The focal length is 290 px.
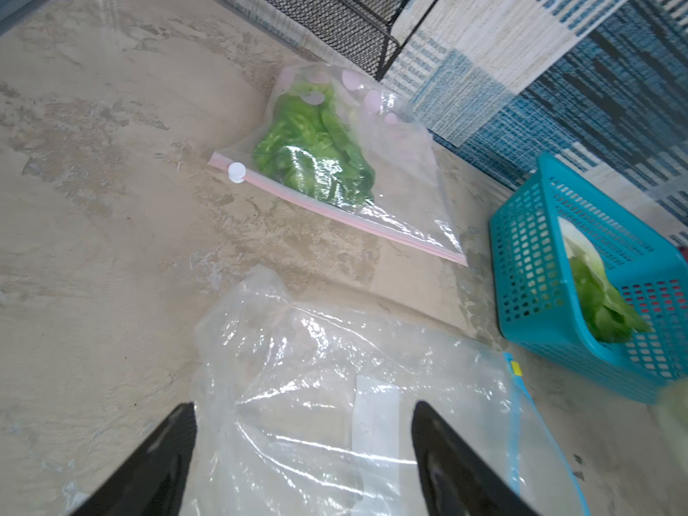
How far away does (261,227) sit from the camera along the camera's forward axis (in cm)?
28.7

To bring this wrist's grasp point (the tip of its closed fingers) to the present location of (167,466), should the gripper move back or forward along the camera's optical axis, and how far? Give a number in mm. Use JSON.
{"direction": "back", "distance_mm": 26}

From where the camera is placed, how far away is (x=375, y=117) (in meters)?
0.340

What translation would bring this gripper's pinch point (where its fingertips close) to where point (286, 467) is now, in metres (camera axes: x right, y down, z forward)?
(-0.033, 0.106, 0.131)

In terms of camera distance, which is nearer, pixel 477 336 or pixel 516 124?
pixel 477 336

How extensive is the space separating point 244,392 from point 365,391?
0.381 ft

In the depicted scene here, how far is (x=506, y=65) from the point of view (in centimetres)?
44.8

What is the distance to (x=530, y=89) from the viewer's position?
475mm

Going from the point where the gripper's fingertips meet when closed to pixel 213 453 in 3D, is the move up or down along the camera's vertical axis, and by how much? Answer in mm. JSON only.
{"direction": "down", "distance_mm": 87}

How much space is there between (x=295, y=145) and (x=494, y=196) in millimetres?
430

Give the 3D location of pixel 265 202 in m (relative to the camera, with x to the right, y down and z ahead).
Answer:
(-0.085, -0.056, 0.300)

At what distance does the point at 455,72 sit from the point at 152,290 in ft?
1.622

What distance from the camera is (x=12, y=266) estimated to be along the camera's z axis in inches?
6.83

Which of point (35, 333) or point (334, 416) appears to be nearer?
point (35, 333)

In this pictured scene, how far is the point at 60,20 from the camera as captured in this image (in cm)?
24.8

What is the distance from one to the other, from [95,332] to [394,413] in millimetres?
267

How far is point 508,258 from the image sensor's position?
43.7cm

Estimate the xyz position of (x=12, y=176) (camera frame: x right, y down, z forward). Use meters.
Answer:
(-0.258, -0.060, 0.189)

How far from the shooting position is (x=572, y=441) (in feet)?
1.376

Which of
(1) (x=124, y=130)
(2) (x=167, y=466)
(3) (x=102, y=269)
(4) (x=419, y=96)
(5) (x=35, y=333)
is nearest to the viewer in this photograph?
(2) (x=167, y=466)

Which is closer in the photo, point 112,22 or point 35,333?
point 35,333

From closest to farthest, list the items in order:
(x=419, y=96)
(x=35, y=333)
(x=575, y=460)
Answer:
(x=35, y=333)
(x=575, y=460)
(x=419, y=96)

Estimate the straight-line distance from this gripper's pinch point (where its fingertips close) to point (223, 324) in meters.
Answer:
0.168

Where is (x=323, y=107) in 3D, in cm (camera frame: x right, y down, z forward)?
(-2.2, -13.5, 27.3)

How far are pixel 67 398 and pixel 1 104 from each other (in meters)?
0.234

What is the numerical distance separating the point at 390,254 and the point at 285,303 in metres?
0.153

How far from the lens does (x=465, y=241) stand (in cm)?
45.7
